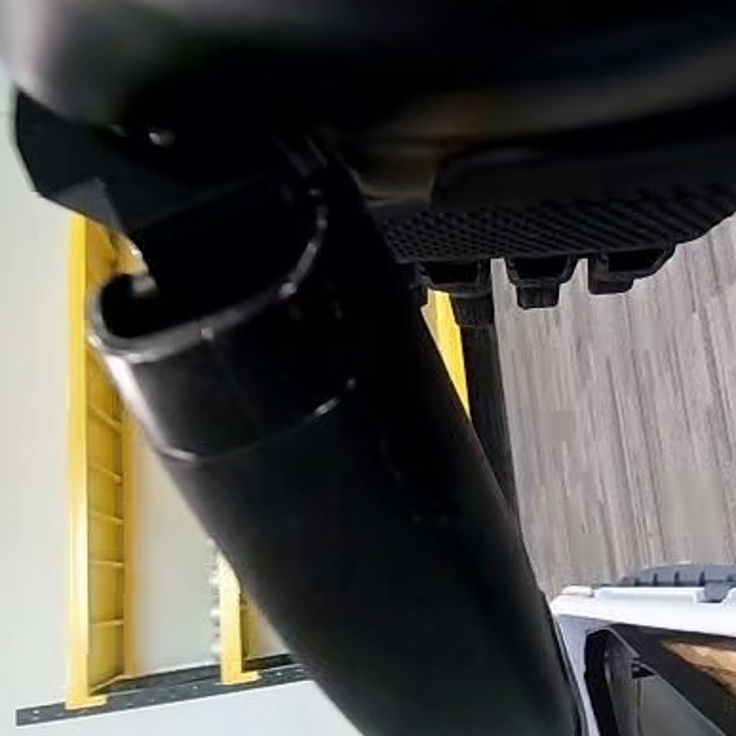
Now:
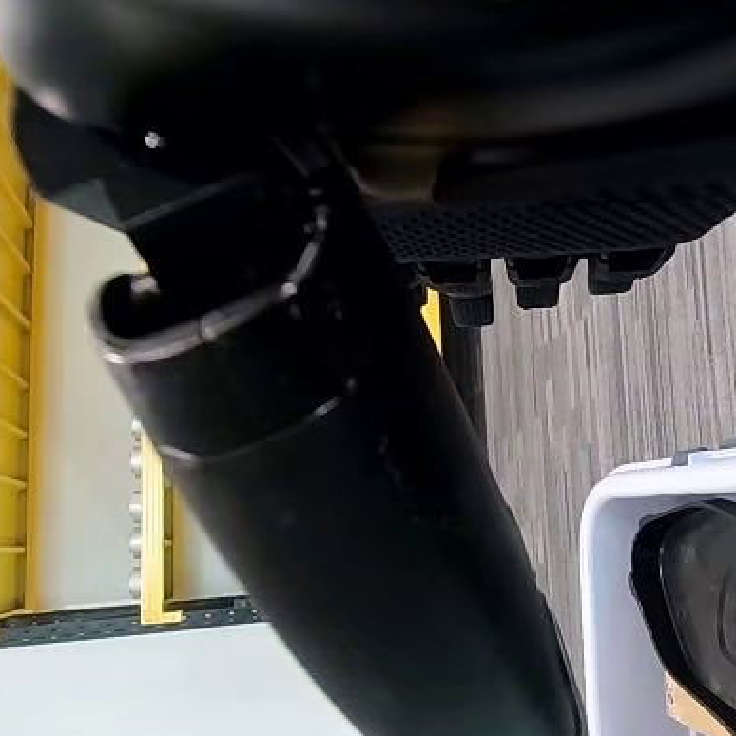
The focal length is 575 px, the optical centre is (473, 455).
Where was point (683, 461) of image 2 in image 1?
[595, 594]
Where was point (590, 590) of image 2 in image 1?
hidden
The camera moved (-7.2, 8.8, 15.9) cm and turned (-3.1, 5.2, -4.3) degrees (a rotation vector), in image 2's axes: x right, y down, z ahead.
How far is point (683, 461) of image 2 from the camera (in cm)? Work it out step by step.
Match in image 1: (595, 594)
Lens distortion: small
Corrected for the turn = (595, 594) rotated by (3.1, -5.2, 4.3) degrees = (531, 566)
Disparity in x = 531 - 683 = -152 px
Pixels from centre = 531 - 473 = 58 px
Depth = (focal length * move right - pixels from centre * move ahead) / disparity = (575 * (-7.2) - 58 * 15.9) / (-152) = (-4140 - 922.2) / (-152) = -5062.2 / (-152) = 33.3 cm
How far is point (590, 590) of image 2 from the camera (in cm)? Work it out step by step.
Match in image 1: hidden, so can't triangulate
Depth by eye: about 40.9 cm
